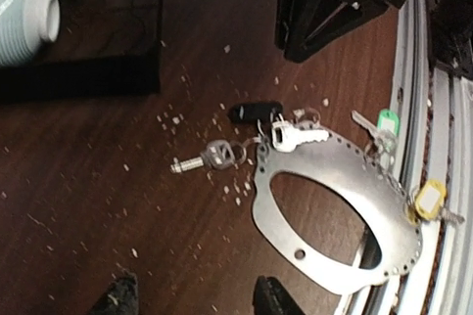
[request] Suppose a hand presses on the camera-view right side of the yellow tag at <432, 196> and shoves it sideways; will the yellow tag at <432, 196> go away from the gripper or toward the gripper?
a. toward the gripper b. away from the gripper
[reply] a
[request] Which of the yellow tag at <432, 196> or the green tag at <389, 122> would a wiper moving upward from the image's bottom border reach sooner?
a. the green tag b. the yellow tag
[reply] b
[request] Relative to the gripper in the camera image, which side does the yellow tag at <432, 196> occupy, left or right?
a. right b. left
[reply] a
